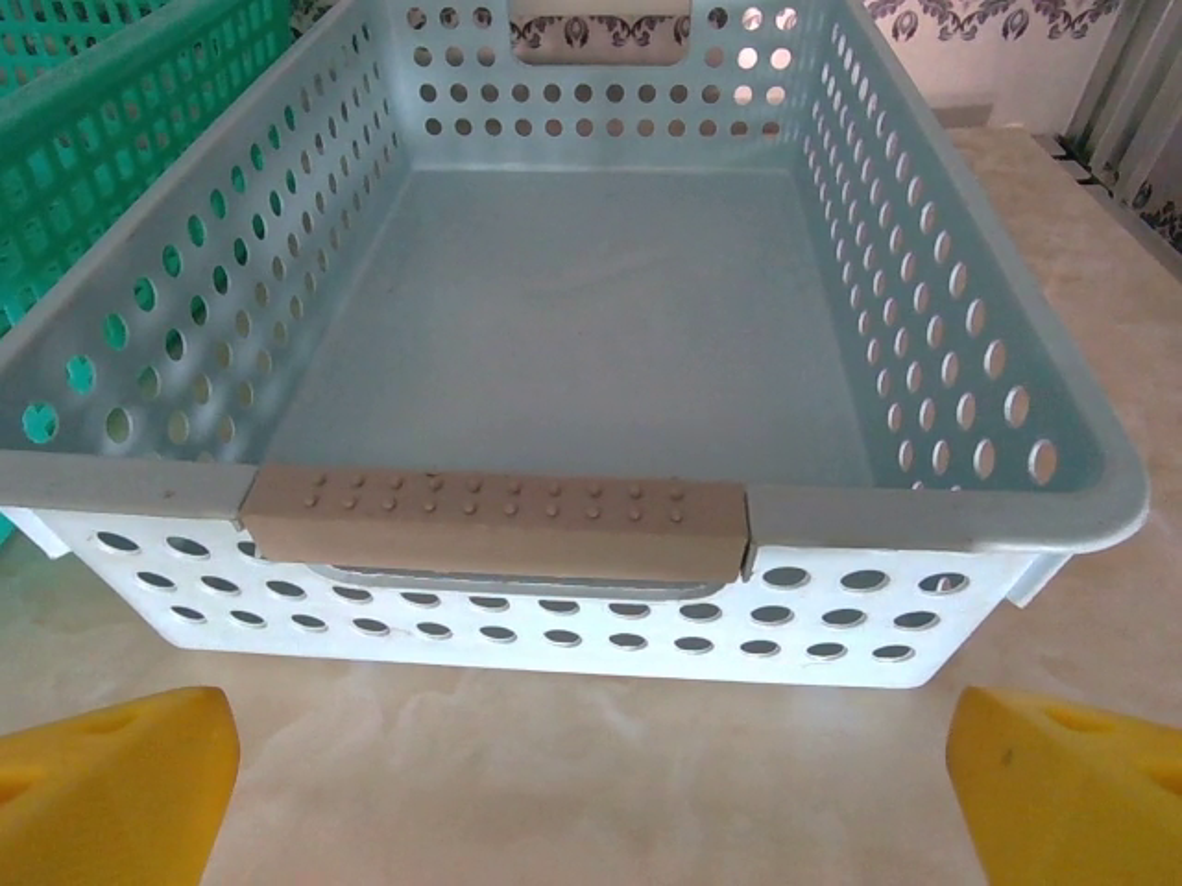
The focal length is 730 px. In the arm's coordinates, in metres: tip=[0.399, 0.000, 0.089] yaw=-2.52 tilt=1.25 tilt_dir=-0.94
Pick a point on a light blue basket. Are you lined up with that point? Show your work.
Light blue basket: pixel (924, 525)
Spot straight below the gripper: below the picture
Offset right in the picture ≈ 0.050 m
Offset up in the picture ≈ 0.028 m
Picture right, in the arm's axes = (cos(yaw), sin(yaw)) = (cos(-2.52), sin(-2.52)) = (-0.813, -0.582)
Picture up, in the arm's axes = (-sin(yaw), cos(yaw)) = (0.582, -0.813)
Move = offset right * picture right + offset up * picture up = 0.050 * (-0.813, -0.582) + 0.028 * (0.582, -0.813) = (-0.024, -0.052) m
New position = tip + move = (0.399, 0.000) + (-0.024, -0.052) = (0.375, -0.052) m
Length of the move = sqrt((-0.024)^2 + (-0.052)^2) = 0.057 m
Lined up (within 0.02 m)? 0.057 >= 0.02, so no
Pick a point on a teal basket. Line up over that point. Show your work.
Teal basket: pixel (113, 130)
Spot straight below the gripper: below the picture
Offset right in the picture ≈ -0.133 m
Offset up in the picture ≈ 0.164 m
Picture right, in the arm's axes = (cos(yaw), sin(yaw)) = (cos(-2.52), sin(-2.52)) = (-0.813, -0.582)
Picture up, in the arm's axes = (-sin(yaw), cos(yaw)) = (0.582, -0.813)
Move = offset right * picture right + offset up * picture up = -0.133 * (-0.813, -0.582) + 0.164 * (0.582, -0.813) = (0.204, -0.056) m
New position = tip + move = (0.399, 0.000) + (0.204, -0.056) = (0.603, -0.056) m
Length of the move = sqrt(0.204^2 + (-0.056)^2) = 0.212 m
Lined up to begin with (within 0.02 m)? 0.212 >= 0.02, so no
